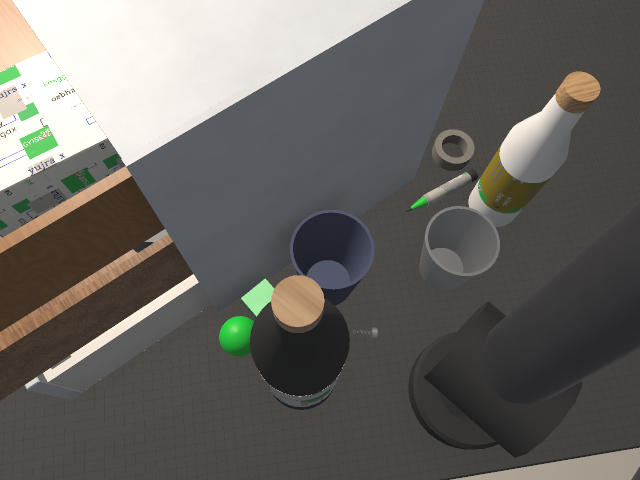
### In this image, is the bottle at (299,343) over 550 mm away from the camera? Answer yes or no.
no

### Does the cup at (457,247) appear closer to the camera than the spot at pixel (596,273) in this picture? Answer yes or no.
no

### what is distance of the spot at pixel (532,166) to the camera
Give it in mm. No need to be exact. Digits only.
524

### How far away does the spot at pixel (38,159) sit from the point where this was shot? Give it in mm. No need to be exact. Digits only.
350

### I want to know how far the spot at pixel (37,45) is from the camera. Give it in mm. No need to be exact. Digits only.
458

